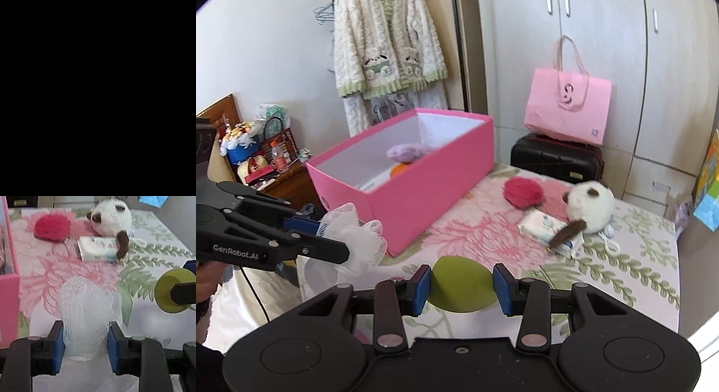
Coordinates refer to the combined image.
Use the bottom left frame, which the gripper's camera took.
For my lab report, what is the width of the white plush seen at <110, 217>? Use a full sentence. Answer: The estimated width of the white plush seen at <110, 217> is 2.9 in.
